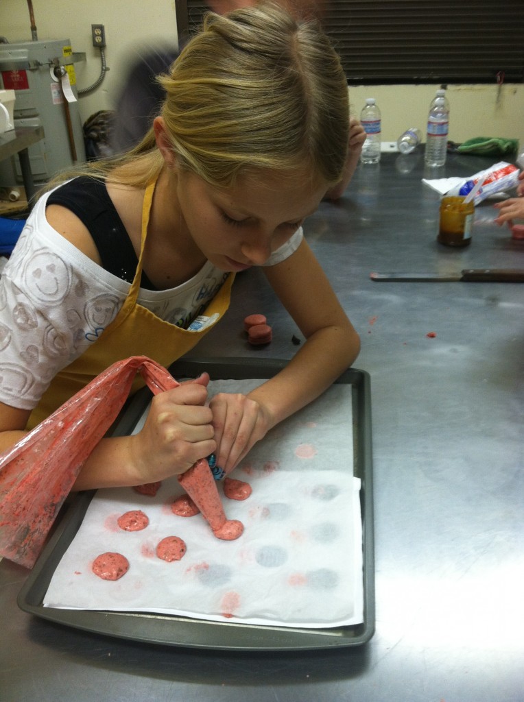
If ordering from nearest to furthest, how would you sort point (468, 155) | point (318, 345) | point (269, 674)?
point (269, 674)
point (318, 345)
point (468, 155)

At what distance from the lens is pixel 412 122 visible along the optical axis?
11.1 feet

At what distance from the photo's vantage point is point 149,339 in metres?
1.06

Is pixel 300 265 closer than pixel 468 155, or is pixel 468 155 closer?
pixel 300 265

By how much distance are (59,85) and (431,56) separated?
2.01 metres

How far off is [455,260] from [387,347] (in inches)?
17.6

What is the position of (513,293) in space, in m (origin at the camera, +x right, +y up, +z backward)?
(0.53, 0.12, -1.32)

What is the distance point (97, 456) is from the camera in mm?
817

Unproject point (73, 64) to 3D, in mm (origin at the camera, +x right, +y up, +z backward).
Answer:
(-1073, 1630, -3553)

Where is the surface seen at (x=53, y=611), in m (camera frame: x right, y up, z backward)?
(-0.21, -0.27, -0.64)

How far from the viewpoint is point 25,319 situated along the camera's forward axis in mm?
846

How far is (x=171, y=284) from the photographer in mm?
1096

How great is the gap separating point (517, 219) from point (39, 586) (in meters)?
1.47

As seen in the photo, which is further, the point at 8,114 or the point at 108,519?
the point at 8,114

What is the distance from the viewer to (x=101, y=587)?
0.68 meters

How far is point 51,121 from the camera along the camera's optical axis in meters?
3.45

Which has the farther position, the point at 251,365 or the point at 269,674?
the point at 251,365

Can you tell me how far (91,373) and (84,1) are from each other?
3.21 meters

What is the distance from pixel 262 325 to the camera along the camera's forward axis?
3.88ft

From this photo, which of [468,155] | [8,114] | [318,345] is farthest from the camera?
[8,114]

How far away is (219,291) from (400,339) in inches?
14.1

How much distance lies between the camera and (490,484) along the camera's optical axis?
81cm

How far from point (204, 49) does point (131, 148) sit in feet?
1.57
